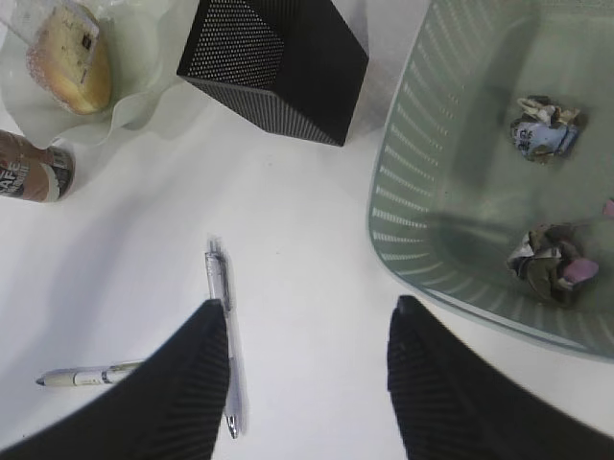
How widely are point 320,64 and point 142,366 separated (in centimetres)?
24.0

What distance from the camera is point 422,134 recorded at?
0.937ft

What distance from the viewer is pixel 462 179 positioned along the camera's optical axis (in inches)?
12.14

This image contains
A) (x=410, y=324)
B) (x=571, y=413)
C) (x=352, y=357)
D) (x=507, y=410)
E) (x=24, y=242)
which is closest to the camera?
(x=507, y=410)

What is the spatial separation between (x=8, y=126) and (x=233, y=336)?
38.4cm

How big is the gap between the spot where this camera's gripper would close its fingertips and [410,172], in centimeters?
17.7

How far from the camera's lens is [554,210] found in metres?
0.28

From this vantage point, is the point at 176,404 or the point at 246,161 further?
the point at 246,161

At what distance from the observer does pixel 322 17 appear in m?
0.28

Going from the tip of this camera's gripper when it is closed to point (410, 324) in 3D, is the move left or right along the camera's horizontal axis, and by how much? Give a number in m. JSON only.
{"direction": "right", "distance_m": 0.023}

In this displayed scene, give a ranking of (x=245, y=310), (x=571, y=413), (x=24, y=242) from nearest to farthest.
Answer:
1. (x=571, y=413)
2. (x=245, y=310)
3. (x=24, y=242)

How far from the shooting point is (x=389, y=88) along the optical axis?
344 mm

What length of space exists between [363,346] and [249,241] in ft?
0.39

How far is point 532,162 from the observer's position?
0.960 feet

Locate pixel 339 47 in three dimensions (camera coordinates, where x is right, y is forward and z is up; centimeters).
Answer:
(2.0, 30.6, 10.7)

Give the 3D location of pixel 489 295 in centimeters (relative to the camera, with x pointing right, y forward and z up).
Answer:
(10.1, 26.4, -4.7)

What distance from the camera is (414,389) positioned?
0.318ft

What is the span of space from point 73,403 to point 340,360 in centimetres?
26.3

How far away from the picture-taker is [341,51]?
310 millimetres

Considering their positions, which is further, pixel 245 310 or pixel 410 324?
pixel 245 310

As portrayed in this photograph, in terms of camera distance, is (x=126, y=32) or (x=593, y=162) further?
(x=126, y=32)

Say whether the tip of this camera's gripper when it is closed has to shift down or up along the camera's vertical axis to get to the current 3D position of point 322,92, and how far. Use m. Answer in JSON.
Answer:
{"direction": "up", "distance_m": 0.102}

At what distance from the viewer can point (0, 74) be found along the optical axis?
17.94 inches

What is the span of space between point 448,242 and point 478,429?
24.9cm

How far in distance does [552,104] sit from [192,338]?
0.27 meters

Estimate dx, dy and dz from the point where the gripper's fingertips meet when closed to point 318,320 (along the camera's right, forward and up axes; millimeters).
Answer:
(8, 217, -52)

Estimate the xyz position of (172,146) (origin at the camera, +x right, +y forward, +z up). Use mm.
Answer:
(-123, 425, 60)
